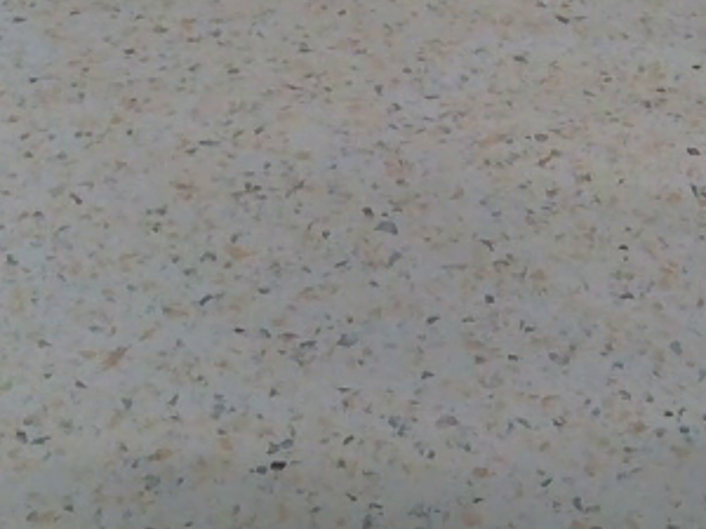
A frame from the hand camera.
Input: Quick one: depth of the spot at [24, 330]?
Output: 20.6 cm
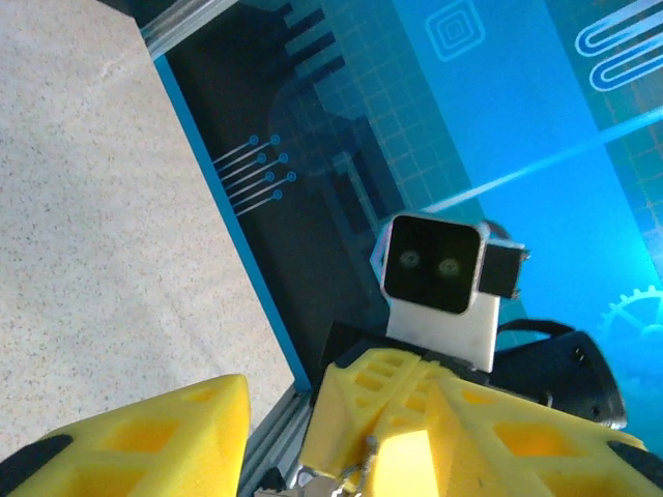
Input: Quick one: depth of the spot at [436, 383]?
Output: 8.6 cm
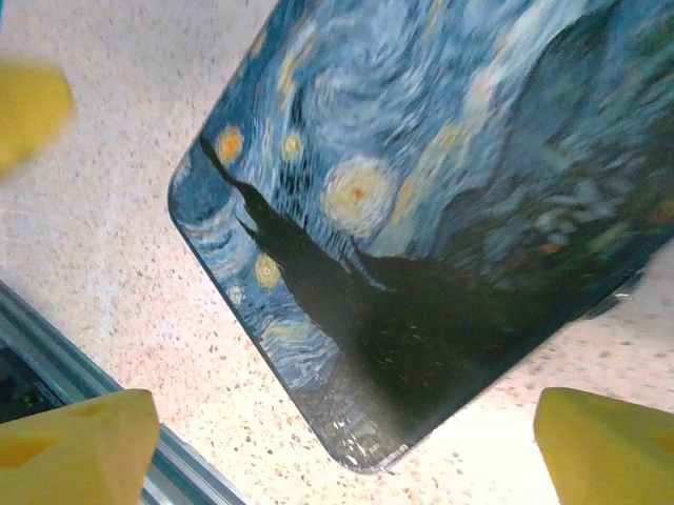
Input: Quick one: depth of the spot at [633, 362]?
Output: 14.5 cm
